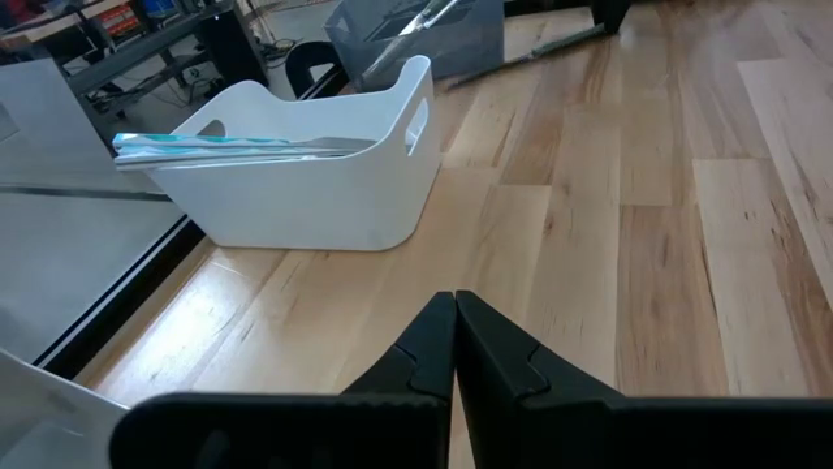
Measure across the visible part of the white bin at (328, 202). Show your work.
True span ≈ 20.0 cm
Opposite edges: (162, 188), (437, 147)
Apparent span = √((437 − 162)² + (188 − 147)²) = 278 px
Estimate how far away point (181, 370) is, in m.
0.25
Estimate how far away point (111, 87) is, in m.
3.08
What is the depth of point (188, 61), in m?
3.47
